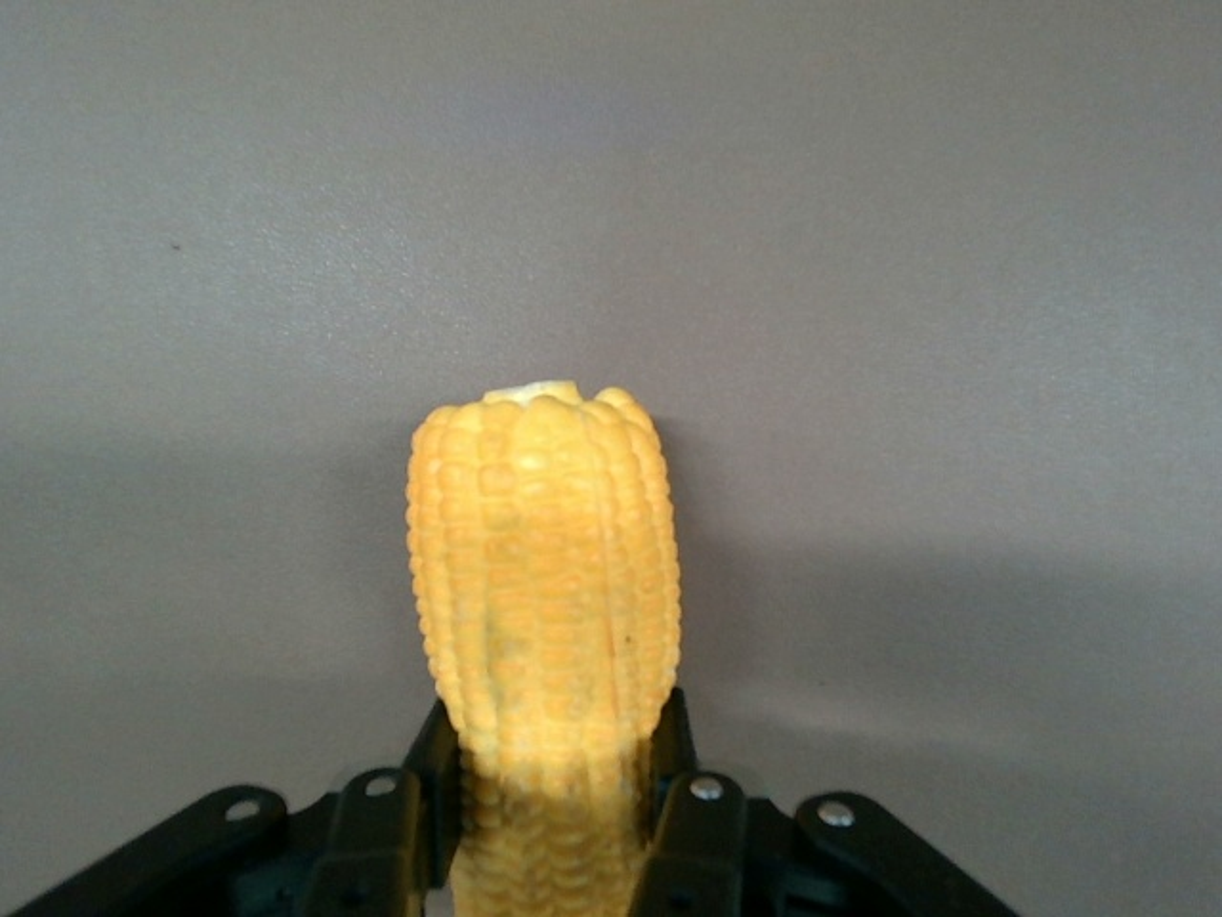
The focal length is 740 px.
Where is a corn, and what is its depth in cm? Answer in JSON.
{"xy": [541, 526], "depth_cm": 12.4}
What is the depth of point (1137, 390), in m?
0.165
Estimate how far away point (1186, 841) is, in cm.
16.8
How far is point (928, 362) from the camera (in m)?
0.166
